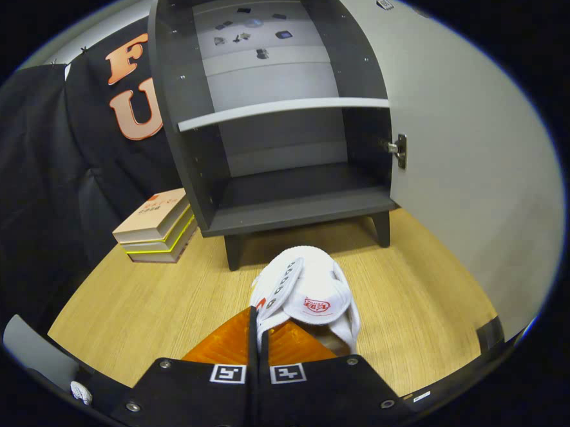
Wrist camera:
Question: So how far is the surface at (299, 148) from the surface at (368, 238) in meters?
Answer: Approx. 0.325 m

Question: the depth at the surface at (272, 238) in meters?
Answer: Approx. 0.477 m

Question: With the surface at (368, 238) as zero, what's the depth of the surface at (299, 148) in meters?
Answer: Approx. 0.130 m

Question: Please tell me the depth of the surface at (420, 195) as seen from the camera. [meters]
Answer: Approx. 0.264 m

